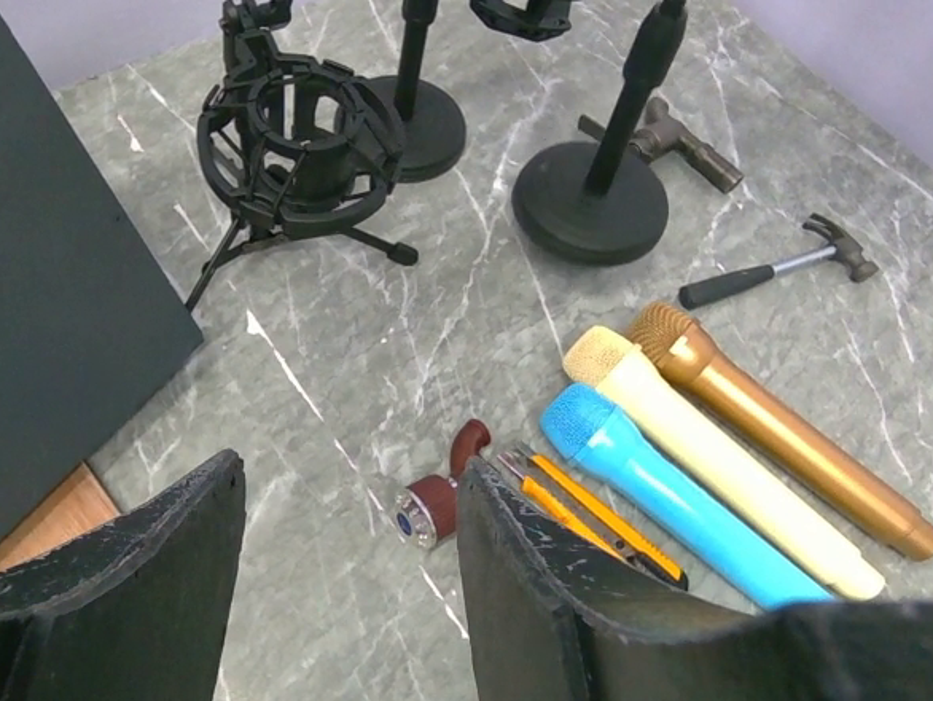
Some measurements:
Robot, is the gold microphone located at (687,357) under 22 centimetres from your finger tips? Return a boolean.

false

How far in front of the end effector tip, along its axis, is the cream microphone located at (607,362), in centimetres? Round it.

Roughly 21 centimetres ahead of the tips.

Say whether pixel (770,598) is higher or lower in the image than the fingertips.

Pixel (770,598) is lower in the image.

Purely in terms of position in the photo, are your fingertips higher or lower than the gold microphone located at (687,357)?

The fingertips are lower in the photo.

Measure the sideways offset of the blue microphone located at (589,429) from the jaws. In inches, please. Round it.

For the blue microphone located at (589,429): 5 inches to the right.

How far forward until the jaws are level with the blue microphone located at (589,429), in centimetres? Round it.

17 centimetres forward.

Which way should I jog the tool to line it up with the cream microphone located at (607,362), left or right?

Right, no doubt.

